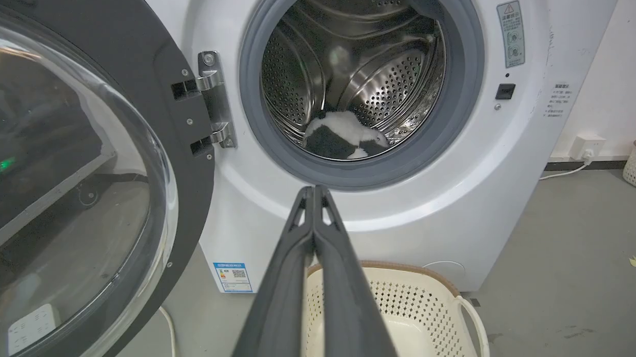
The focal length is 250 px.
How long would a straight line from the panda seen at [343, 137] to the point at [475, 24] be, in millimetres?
roughly 325 millimetres
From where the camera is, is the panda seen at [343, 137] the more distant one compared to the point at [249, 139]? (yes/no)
Yes
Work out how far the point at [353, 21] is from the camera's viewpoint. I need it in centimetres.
Around 61.0 centimetres.
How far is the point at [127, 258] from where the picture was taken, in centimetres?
Somewhere near 28.7 centimetres.
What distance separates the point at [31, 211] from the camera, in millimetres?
Roughly 215 millimetres from the viewpoint.
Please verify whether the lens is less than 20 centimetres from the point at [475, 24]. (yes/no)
No
